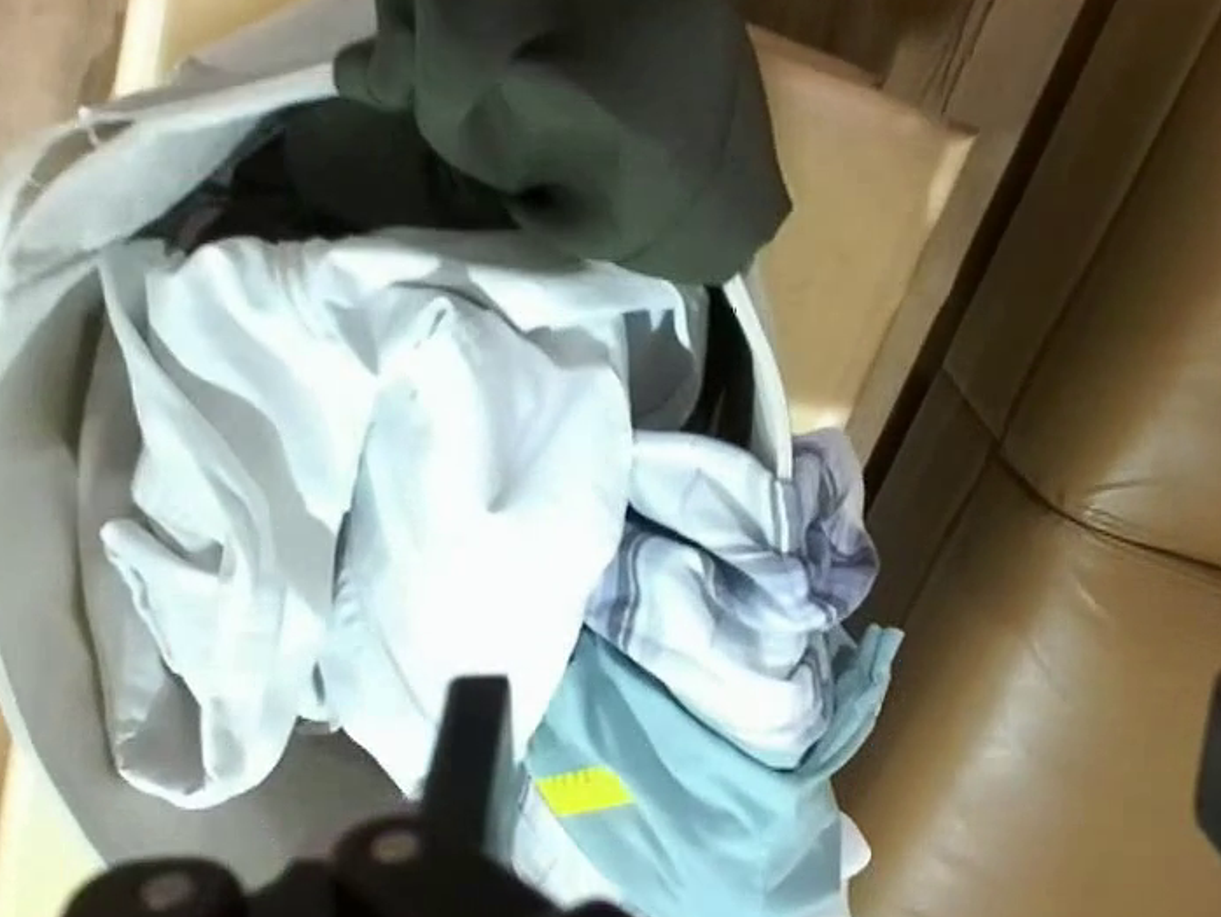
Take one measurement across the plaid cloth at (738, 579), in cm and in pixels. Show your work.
Physical span ≈ 10.0 cm
Opposite edges: (620, 545), (852, 612)
Span in the image = √((852 - 620)² + (612 - 545)²) = 241 px
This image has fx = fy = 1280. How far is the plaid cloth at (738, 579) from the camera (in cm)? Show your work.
Distance = focal length · physical span / span in the image = 1280 · 10.0 / 241 = 53.1 cm
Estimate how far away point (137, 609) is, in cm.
55.4
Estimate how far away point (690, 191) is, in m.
0.413
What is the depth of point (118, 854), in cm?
53.1
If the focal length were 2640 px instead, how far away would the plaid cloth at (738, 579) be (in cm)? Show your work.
Distance = focal length · physical span / span in the image = 2640 · 10.0 / 241 = 109.5 cm
